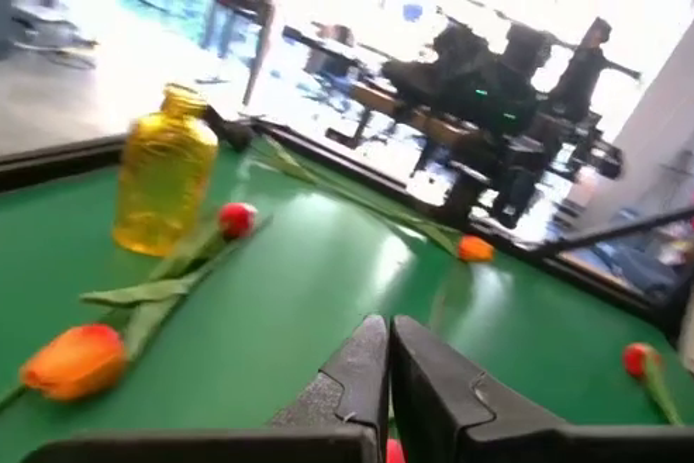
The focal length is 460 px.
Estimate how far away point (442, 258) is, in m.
0.60
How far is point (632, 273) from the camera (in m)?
2.58
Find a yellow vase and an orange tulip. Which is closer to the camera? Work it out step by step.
Yellow vase: at (169, 154), depth ≈ 33.6 cm
Orange tulip: at (76, 366), depth ≈ 22.4 cm
Compare the depths: 22.4 < 33.6
Closer to the camera: orange tulip
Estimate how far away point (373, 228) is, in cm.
59.7
